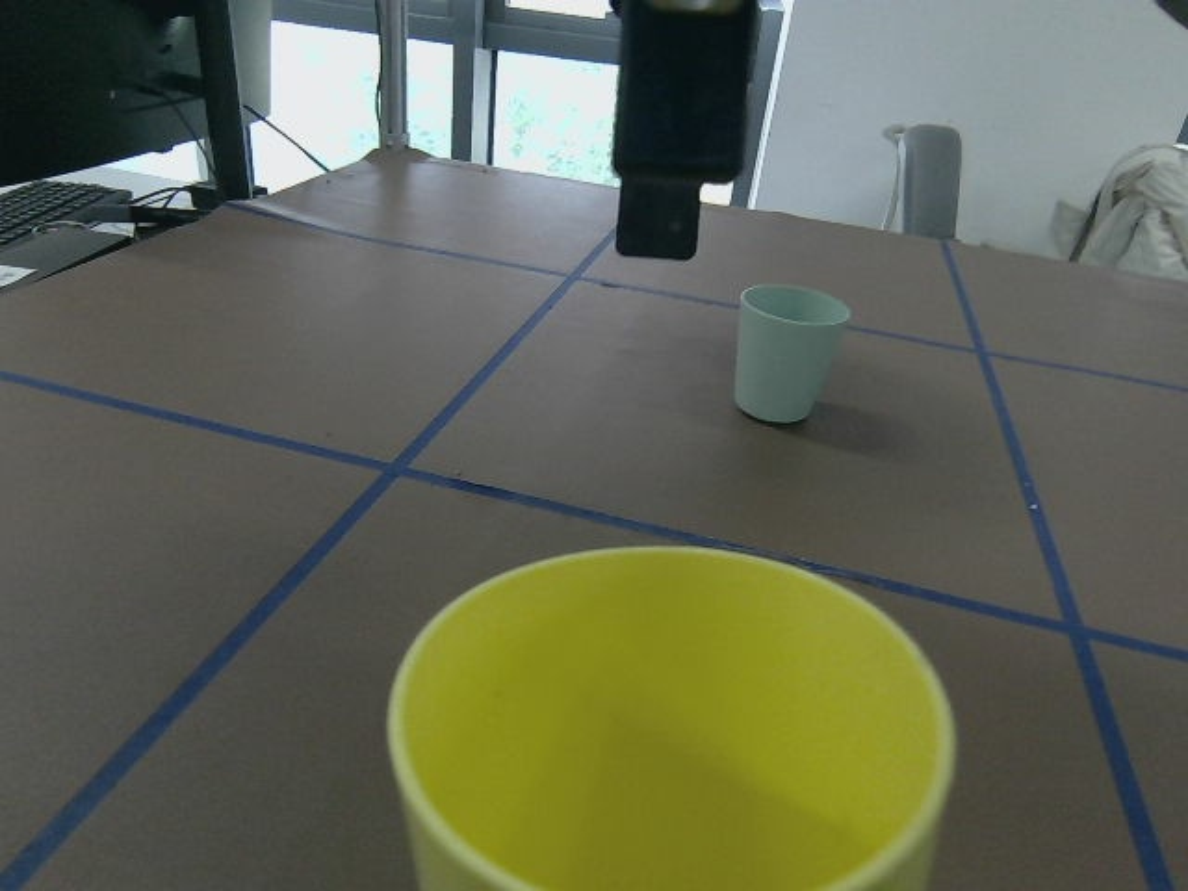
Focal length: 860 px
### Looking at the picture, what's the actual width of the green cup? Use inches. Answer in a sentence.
The green cup is approximately 2.6 inches in width.

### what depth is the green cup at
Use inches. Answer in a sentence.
From the lens, the green cup is about 23.9 inches away.

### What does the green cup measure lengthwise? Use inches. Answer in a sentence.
The physical length of the green cup comes to roughly 4.2 inches.

